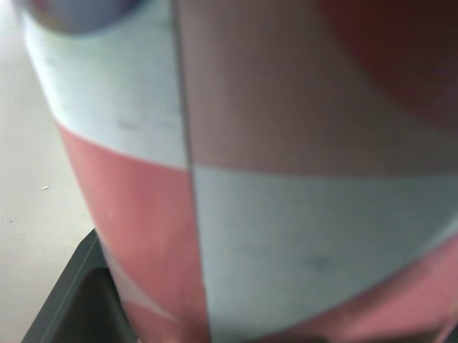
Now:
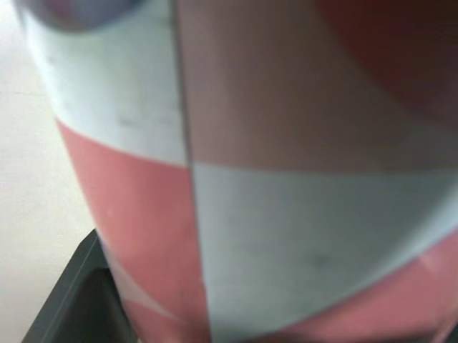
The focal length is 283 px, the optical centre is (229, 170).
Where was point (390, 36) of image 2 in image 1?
on the gripper
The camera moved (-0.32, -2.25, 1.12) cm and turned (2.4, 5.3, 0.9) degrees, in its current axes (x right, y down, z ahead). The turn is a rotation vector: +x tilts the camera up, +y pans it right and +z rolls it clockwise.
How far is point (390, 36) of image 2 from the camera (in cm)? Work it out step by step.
Same point in image 1: it moves with the camera, so can't triangulate
Depth ~ 3.2 cm
